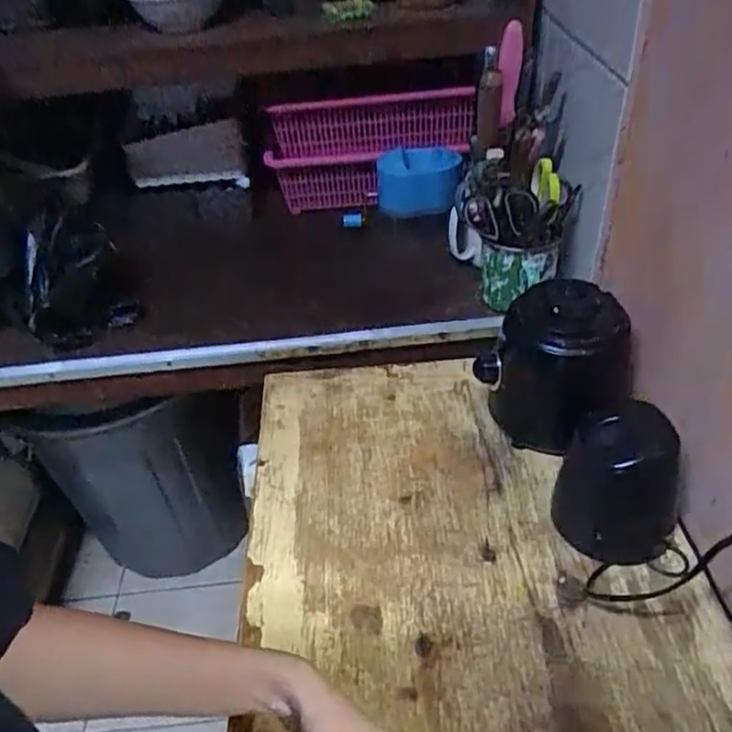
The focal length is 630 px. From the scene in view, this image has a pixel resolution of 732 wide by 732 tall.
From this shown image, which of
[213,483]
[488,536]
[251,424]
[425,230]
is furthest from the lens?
[213,483]

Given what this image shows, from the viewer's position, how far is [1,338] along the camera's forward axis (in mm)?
831

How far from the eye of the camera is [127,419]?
3.536 feet

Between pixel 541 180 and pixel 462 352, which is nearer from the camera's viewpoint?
pixel 541 180

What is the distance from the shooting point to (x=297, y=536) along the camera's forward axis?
659mm

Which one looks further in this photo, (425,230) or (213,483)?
(213,483)

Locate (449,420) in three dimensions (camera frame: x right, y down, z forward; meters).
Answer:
(0.102, 0.066, 0.767)

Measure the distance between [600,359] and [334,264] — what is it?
548mm

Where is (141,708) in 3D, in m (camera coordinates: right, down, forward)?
(-0.145, 0.222, 0.408)

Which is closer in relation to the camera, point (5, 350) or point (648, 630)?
point (648, 630)

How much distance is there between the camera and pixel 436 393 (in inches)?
30.95

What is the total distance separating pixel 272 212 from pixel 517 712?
835 mm

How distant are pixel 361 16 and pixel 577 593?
76.1 centimetres

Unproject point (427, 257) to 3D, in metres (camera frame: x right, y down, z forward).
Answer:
(0.097, -0.170, 0.986)

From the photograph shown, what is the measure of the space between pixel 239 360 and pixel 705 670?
0.61 meters

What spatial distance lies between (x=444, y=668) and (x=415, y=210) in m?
0.71

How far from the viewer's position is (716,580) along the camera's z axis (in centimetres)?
56.9

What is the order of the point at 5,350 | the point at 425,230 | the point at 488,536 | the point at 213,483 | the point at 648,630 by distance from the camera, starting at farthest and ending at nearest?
the point at 213,483, the point at 425,230, the point at 5,350, the point at 488,536, the point at 648,630

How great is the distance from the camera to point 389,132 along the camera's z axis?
3.435ft

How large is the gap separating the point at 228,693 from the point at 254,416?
0.83 meters

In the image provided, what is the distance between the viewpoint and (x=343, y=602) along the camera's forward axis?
59.9 cm

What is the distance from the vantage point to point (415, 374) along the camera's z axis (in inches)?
32.42

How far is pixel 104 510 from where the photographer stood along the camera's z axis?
1.33 m
